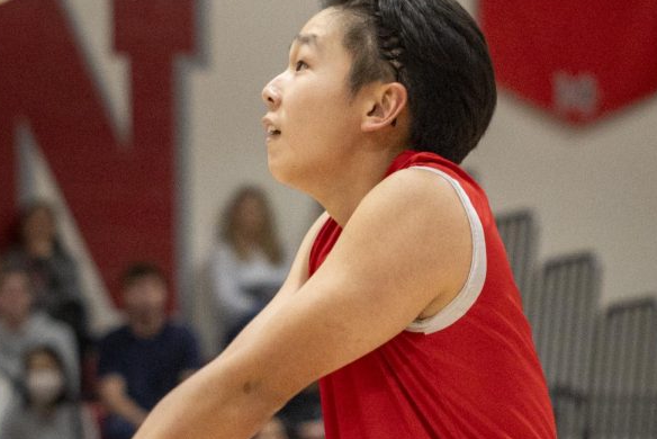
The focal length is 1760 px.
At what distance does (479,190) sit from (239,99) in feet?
35.1

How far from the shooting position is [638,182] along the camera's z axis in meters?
14.1

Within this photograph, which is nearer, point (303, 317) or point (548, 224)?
point (303, 317)

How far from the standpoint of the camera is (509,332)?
2.68m

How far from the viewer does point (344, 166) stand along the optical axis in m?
2.80

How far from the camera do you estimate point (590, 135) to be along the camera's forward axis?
1400 centimetres

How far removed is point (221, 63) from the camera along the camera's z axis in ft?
43.8

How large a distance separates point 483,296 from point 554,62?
11371 millimetres

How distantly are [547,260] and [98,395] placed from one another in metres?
3.95

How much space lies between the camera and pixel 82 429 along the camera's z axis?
35.7ft

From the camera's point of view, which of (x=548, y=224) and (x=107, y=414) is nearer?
(x=107, y=414)

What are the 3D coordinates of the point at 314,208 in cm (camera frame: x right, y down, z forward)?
(-10, -8, 1322)

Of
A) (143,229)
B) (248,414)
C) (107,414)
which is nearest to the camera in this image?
(248,414)

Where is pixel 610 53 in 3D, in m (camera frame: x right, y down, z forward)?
(2.25, -1.32, 14.00)

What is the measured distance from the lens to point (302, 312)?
8.20 ft

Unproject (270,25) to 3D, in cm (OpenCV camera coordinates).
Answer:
(-44, -147, 1339)

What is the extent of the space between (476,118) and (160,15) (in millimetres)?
10602

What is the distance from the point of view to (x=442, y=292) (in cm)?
262

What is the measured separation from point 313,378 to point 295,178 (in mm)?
419

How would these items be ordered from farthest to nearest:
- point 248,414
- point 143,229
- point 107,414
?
point 143,229 > point 107,414 > point 248,414

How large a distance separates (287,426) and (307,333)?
339 inches

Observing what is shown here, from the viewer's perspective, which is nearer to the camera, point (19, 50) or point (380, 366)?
point (380, 366)

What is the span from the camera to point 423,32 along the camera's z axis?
9.04ft
